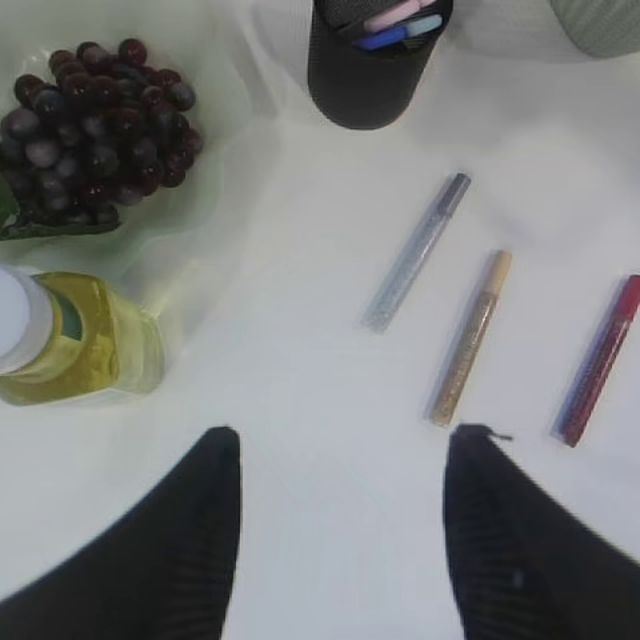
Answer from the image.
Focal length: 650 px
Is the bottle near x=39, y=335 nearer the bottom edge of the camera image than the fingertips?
No.
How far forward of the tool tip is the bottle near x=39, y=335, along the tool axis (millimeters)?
The approach depth from the fingertips to the bottle near x=39, y=335 is about 123mm.
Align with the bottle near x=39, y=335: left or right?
To center on the bottle near x=39, y=335, the arm must translate left.
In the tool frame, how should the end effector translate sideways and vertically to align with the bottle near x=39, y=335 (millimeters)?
The alignment correction needed for the bottle near x=39, y=335 in the gripper's own frame is 112mm to the left and 28mm down.
